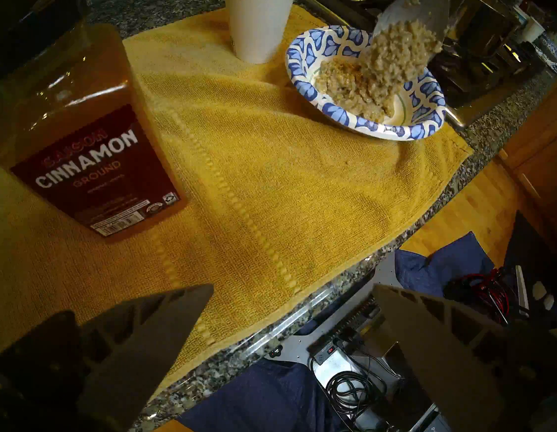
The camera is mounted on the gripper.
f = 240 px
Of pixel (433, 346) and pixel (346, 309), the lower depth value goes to pixel (433, 346).
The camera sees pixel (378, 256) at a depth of 213 millimeters.
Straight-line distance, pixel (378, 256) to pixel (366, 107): 162 millimeters.
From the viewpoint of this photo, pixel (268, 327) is 179 millimeters away.
